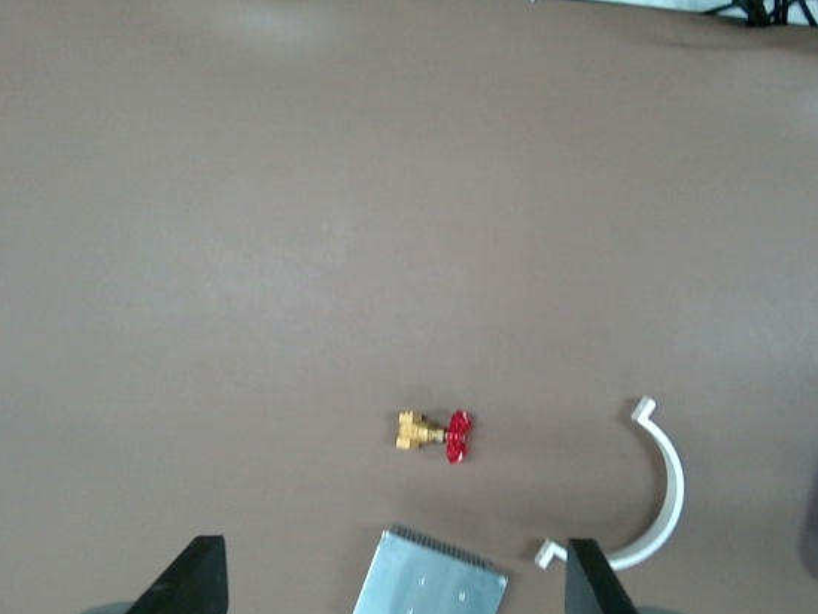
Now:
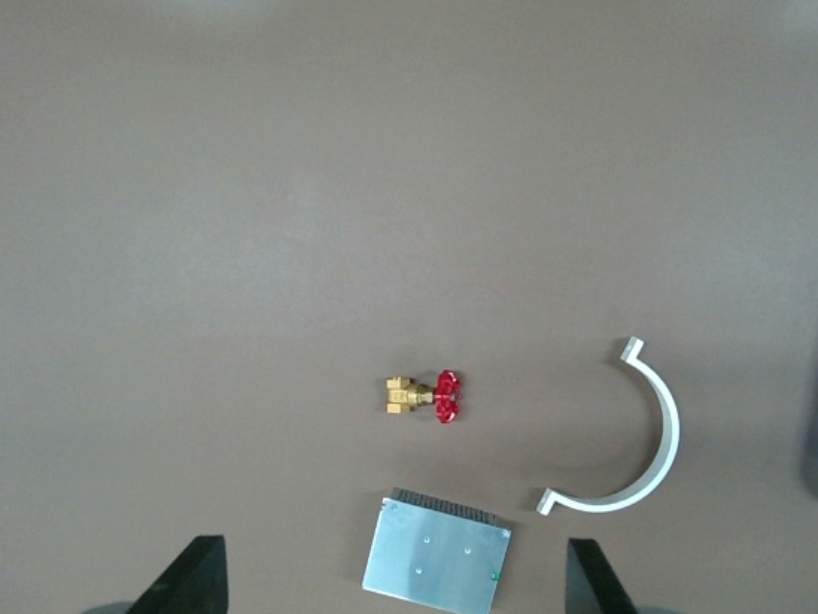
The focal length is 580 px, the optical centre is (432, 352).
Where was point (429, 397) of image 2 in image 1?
[440, 435]
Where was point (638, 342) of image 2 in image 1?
[650, 402]
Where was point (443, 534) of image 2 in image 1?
[438, 576]
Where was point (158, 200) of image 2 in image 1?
[195, 213]
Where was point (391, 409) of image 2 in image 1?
[400, 443]
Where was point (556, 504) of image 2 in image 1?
[555, 557]
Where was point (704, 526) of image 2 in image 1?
[700, 595]
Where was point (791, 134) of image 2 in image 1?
[811, 220]
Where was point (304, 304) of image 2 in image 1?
[326, 330]
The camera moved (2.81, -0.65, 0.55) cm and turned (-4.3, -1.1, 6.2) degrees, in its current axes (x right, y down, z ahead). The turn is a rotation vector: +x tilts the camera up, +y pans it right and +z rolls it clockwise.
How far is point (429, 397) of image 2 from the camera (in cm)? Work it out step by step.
Match in image 1: (440, 435)
Lens distortion: small
Corrected for the turn = (440, 435) rotated by (4.3, 1.1, -6.2) degrees = (458, 389)
Shift in x = 458 - 429 = 29 px
Pixels from centre = 458 - 432 = 26 px
Depth = (focal length · move right - pixels from centre · move ahead) / shift = (580 · 2.81 - 26 · 0.55) / 29 = (1629.8 - 14.3) / 29 = 1615.5 / 29 = 55.7 cm
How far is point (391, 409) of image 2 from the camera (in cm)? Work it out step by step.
Match in image 1: (400, 443)
Lens distortion: small
Corrected for the turn = (400, 443) rotated by (4.3, 1.1, -6.2) degrees = (419, 401)
Shift in x = 419 - 391 = 28 px
Pixels from centre = 419 - 432 = -13 px
Depth = (focal length · move right - pixels from centre · move ahead) / shift = (580 · 2.81 - (-13) · 0.55) / 28 = (1629.8 - (-7.15)) / 28 = 1636.95 / 28 = 58.5 cm
